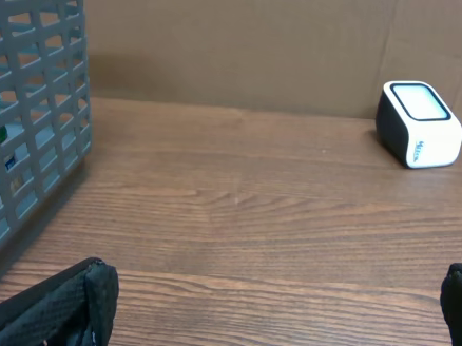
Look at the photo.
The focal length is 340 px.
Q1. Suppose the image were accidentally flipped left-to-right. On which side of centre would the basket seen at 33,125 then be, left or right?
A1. Right

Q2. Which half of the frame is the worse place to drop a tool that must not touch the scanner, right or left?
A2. Right

